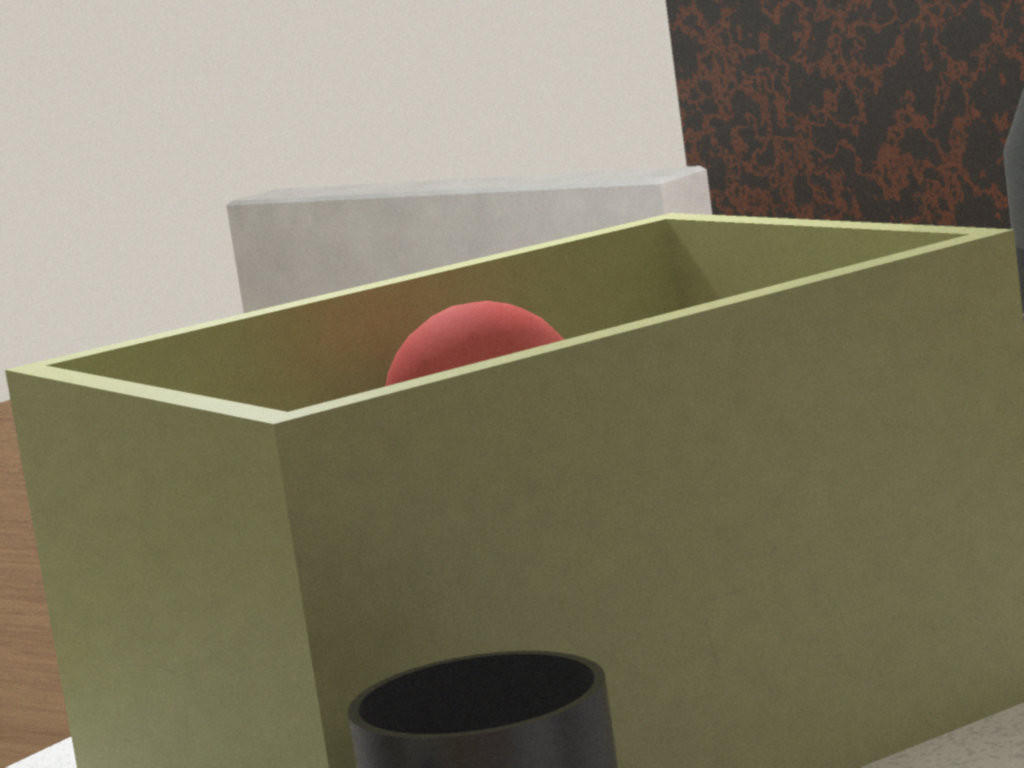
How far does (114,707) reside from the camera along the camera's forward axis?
909mm

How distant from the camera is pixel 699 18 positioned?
6390 mm

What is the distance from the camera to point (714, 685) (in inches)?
33.80

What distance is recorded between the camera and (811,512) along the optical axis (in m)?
0.876

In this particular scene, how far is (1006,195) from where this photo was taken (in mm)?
5661

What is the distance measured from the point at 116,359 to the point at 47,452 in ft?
0.155

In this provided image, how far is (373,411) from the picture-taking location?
2.550 feet

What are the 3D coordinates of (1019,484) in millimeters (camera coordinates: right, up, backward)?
(181, -36, -928)

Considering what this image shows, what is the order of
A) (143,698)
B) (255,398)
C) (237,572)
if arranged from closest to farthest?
(237,572), (143,698), (255,398)

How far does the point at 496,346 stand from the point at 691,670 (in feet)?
0.480

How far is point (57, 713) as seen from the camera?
3.815 metres

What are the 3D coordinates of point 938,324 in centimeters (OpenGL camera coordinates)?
(14.8, 2.1, -90.0)

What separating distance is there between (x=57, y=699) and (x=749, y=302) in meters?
3.165

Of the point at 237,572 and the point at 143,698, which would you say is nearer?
the point at 237,572

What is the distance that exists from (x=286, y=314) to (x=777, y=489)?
0.212 m

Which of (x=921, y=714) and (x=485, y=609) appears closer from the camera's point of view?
(x=485, y=609)

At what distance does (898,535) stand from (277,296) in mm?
1794

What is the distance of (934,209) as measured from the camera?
5.857m

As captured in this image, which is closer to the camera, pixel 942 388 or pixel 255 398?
pixel 942 388

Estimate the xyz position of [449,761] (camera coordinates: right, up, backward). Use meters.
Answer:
(-0.017, -0.102, -0.703)

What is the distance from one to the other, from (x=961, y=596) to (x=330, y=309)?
258 mm

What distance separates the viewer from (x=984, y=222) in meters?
5.735

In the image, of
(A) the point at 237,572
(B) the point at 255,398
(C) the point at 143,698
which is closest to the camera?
(A) the point at 237,572
